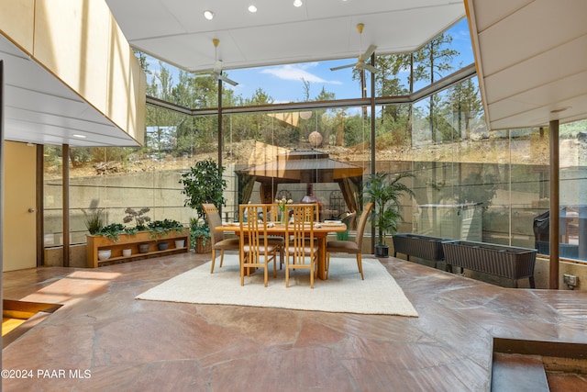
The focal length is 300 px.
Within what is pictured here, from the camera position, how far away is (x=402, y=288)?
3.82 meters

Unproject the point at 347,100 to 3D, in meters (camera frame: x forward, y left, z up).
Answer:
(6.78, -1.20, 2.13)

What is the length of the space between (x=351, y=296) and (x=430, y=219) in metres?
3.26

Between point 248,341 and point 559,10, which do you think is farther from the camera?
point 248,341

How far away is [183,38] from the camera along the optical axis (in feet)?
18.7

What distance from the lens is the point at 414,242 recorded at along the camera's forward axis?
5.68 meters

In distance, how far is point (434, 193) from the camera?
5.96 meters

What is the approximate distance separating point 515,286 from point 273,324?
338 centimetres

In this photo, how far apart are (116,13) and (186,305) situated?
4686 mm

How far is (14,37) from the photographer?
1769mm

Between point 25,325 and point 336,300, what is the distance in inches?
122

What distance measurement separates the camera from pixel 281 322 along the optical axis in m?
2.78

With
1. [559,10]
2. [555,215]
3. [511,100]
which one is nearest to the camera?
[559,10]

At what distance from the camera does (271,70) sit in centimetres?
727

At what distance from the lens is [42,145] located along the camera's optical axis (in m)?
5.40

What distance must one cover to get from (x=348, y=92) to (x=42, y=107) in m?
5.52

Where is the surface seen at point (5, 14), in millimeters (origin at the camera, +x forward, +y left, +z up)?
(1681, 1589, 1004)

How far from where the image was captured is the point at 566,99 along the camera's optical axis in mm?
3162

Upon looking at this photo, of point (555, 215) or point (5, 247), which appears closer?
point (555, 215)

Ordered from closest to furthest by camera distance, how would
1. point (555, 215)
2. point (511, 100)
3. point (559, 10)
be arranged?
point (559, 10), point (511, 100), point (555, 215)

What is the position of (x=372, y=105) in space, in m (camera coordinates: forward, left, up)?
(6.46, -1.69, 1.93)

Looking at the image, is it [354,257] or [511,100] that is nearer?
[511,100]

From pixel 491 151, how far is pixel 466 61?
67.0 inches
